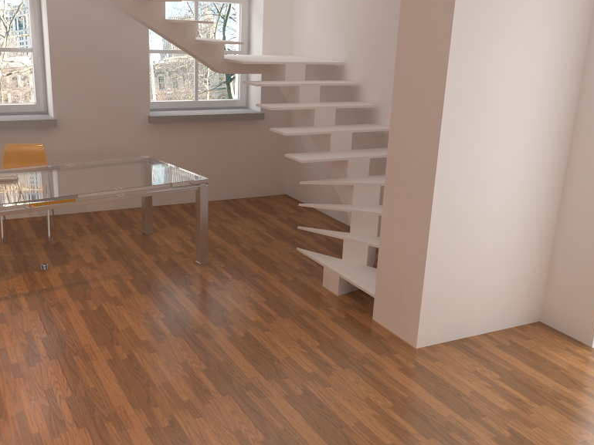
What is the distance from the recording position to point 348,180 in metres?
5.78

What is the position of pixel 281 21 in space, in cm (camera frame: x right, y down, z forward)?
(-18, -223, 770)

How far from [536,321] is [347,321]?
1.39 m

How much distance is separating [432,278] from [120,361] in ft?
6.64

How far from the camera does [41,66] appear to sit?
691 cm

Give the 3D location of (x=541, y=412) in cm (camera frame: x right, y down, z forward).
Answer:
(135, 106, 382)

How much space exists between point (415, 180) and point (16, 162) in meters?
3.88

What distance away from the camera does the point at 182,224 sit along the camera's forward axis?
692 centimetres

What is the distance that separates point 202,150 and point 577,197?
424 centimetres

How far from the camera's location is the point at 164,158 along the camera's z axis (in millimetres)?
7462

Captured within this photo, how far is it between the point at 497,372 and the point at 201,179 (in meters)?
2.76

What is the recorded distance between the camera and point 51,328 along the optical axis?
451cm

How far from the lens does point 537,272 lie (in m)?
4.87

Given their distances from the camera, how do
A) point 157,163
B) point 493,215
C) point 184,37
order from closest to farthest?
point 493,215 < point 157,163 < point 184,37

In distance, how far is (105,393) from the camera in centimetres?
376

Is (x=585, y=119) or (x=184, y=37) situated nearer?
(x=585, y=119)

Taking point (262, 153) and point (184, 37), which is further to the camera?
point (262, 153)

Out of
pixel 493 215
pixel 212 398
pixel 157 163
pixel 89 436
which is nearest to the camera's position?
pixel 89 436

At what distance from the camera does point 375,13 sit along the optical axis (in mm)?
6423

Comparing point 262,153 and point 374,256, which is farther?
point 262,153

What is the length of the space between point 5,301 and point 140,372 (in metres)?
1.51

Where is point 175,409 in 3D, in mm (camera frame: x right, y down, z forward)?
(-654, 1013, 3646)

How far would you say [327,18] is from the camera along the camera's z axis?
7.15m
